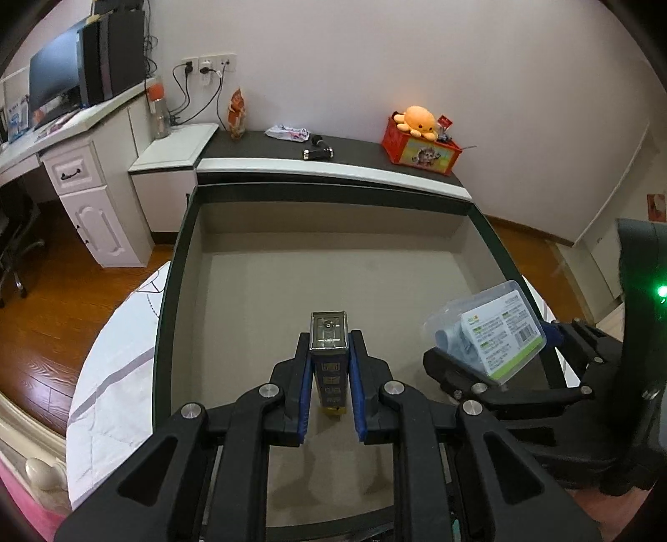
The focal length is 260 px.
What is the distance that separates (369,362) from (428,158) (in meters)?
1.189

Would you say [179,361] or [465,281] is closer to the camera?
[179,361]

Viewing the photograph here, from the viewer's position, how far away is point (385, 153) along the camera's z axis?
1.109m

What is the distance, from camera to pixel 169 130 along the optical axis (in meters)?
0.882

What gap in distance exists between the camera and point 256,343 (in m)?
0.175

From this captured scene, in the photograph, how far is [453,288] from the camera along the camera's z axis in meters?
0.240

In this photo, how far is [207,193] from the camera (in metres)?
0.189

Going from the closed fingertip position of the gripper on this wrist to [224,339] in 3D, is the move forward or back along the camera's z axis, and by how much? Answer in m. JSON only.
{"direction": "forward", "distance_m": 0.041}

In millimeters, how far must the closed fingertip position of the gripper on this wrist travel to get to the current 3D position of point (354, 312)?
79

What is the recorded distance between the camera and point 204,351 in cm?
16.2

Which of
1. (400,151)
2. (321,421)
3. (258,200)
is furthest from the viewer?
(400,151)

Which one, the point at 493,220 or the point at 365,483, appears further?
the point at 493,220

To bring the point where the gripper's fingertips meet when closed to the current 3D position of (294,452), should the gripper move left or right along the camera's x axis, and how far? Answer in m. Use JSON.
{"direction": "left", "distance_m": 0.020}

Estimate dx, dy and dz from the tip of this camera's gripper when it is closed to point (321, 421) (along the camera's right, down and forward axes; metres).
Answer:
(-0.003, 0.062, 0.019)

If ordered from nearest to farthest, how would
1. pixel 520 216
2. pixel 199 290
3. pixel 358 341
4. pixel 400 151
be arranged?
pixel 358 341 < pixel 199 290 < pixel 400 151 < pixel 520 216

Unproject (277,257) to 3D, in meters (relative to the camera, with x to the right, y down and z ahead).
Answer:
(-0.044, -0.015, 0.224)

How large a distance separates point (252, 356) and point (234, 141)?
1070 mm

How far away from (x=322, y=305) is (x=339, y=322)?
97 millimetres

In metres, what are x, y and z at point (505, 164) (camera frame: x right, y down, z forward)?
(1.163, -0.720, 1.271)

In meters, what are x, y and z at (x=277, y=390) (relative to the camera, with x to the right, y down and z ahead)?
(-0.016, 0.037, 0.075)

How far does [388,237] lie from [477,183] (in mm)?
1572

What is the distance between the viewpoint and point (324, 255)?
23.5cm

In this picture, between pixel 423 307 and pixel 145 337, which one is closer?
pixel 145 337

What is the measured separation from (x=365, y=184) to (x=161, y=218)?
0.890 meters

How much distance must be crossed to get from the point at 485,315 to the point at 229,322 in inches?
6.98

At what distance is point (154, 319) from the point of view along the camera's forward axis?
16.9cm

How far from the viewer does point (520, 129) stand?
105.0 cm
